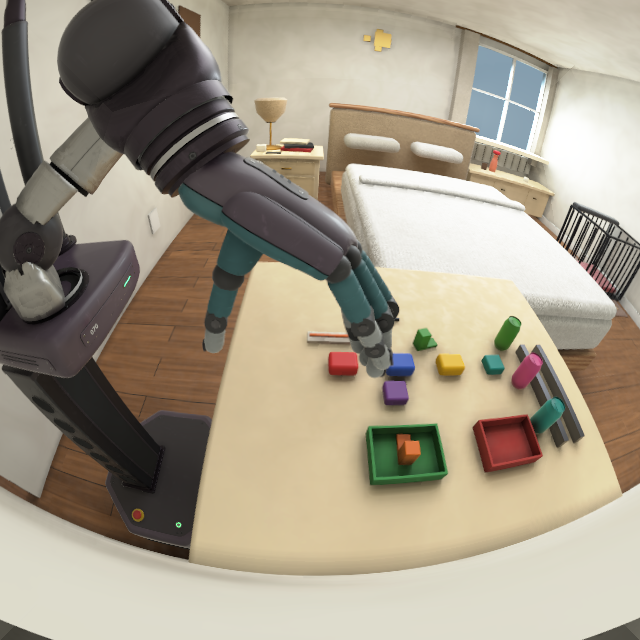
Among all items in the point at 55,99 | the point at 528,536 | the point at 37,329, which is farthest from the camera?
the point at 55,99

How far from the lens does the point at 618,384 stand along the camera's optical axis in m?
1.536

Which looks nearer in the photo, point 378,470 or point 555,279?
point 378,470

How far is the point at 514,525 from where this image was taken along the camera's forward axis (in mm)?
379

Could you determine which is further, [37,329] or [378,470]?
[378,470]

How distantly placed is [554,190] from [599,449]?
473.9 centimetres

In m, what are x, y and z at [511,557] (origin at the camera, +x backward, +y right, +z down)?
(-0.080, 0.077, 0.095)

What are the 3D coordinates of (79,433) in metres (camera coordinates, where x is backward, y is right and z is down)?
(-0.538, -0.570, 0.269)

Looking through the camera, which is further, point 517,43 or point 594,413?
point 517,43

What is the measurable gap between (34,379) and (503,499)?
892 millimetres

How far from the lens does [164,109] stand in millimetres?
103

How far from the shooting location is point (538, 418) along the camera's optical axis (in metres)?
0.495

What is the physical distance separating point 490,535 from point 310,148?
284.7cm

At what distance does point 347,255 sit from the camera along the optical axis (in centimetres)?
16.1

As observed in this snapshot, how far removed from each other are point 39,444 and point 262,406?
136.1 cm

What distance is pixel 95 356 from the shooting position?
1.496 meters

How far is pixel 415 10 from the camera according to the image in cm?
232.6

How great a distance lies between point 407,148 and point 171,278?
300.7cm

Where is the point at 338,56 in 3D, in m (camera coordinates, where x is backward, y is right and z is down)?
(-3.056, 0.248, -3.530)

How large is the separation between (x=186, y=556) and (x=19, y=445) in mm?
892

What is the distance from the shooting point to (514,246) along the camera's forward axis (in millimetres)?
1570

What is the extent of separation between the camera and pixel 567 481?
16.69 inches

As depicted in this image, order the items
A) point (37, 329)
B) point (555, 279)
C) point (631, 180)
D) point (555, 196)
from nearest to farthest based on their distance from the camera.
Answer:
1. point (37, 329)
2. point (555, 279)
3. point (631, 180)
4. point (555, 196)
